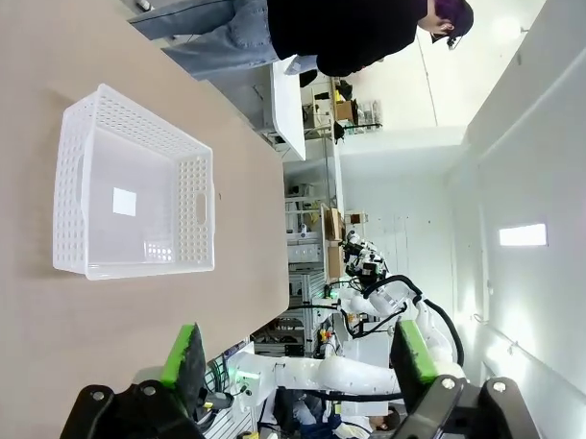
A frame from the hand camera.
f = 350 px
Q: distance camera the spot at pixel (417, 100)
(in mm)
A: 3972 mm
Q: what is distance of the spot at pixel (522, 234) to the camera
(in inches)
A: 105.7 in
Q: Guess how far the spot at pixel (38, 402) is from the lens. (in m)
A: 0.265 m
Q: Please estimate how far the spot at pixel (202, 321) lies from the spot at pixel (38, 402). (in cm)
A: 39.3 cm
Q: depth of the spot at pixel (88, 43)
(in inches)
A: 14.7 in
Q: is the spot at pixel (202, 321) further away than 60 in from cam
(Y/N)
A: N
